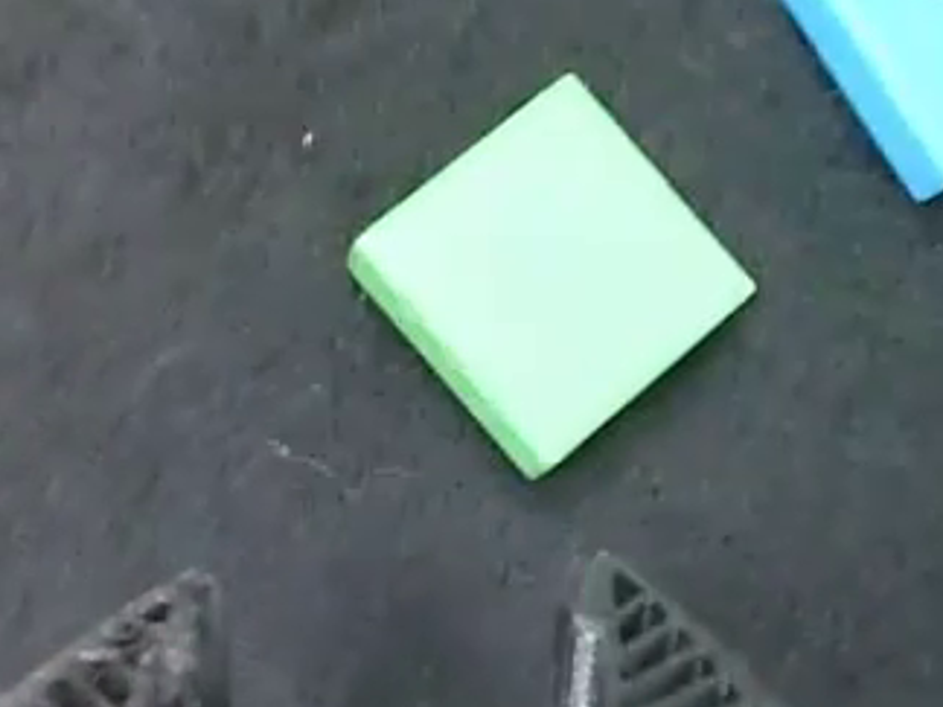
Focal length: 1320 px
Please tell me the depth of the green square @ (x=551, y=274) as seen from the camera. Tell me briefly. 15.6 centimeters from the camera.
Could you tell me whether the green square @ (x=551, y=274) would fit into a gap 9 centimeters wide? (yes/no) yes
